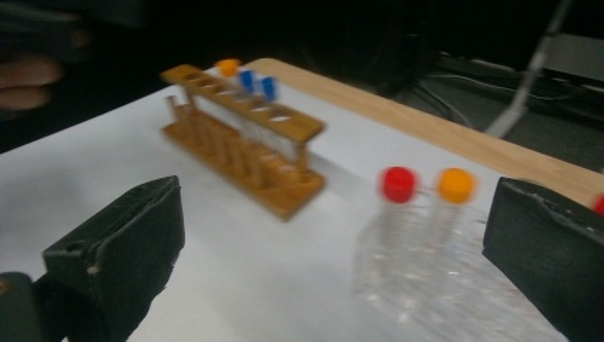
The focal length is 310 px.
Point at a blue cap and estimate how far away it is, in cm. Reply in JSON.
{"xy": [269, 84], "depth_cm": 28.2}
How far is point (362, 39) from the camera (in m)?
1.47
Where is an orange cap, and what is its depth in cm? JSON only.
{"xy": [456, 181], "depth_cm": 17.6}
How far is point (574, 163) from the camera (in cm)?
123.8
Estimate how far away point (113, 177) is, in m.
0.38
